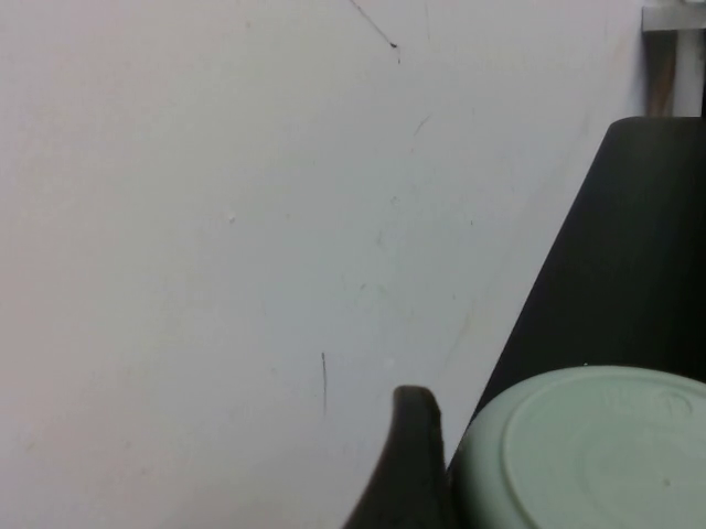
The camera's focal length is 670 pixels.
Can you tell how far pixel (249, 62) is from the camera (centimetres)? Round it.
20 centimetres
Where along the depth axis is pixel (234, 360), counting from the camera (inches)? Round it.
9 inches
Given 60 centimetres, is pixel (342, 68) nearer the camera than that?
Yep
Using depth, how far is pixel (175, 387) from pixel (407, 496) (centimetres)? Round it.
14 centimetres
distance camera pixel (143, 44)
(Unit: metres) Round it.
0.17 metres
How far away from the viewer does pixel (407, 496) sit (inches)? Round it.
3 inches
